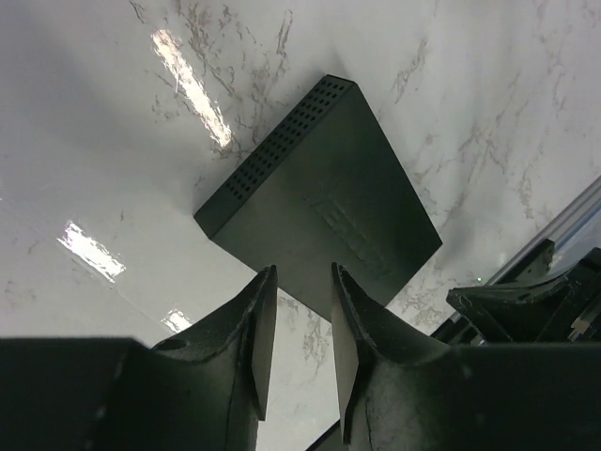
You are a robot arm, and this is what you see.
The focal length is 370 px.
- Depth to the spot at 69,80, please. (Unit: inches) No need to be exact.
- Around 5 in.
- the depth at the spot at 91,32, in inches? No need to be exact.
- I'd estimate 5 in.
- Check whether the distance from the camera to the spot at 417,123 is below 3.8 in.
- No.
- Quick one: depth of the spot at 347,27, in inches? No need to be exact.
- It's roughly 7 in from the lens.
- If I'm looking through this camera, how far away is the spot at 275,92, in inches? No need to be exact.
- I'd say 7 in.
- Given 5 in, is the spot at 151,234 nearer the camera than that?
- No.
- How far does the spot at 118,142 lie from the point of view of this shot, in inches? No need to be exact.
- That's 6 in.
